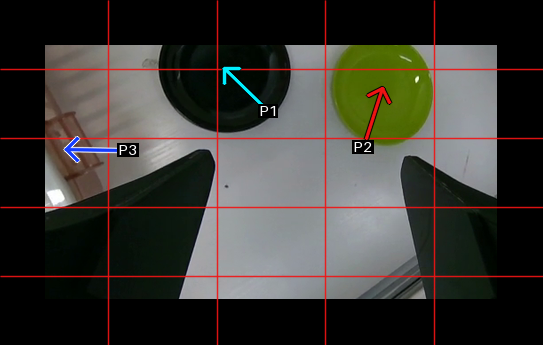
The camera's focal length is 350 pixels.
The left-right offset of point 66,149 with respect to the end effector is eighteen centimetres left.
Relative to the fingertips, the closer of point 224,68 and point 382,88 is point 224,68.
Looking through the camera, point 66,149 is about twenty-five centimetres away.
